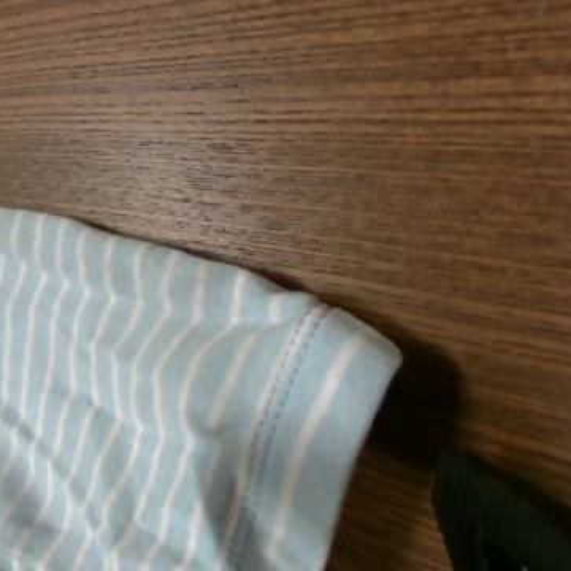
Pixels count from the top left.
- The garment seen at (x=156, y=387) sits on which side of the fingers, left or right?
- Left, no doubt.
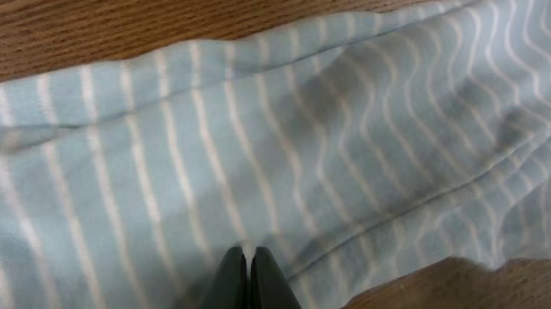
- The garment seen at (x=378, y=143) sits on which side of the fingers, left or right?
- Right, no doubt.
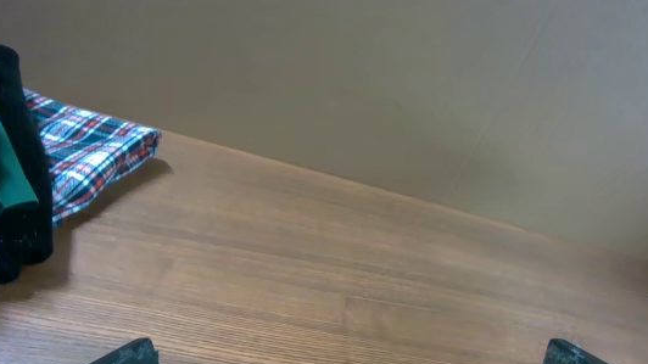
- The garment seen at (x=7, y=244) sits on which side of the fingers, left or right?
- Left, no doubt.
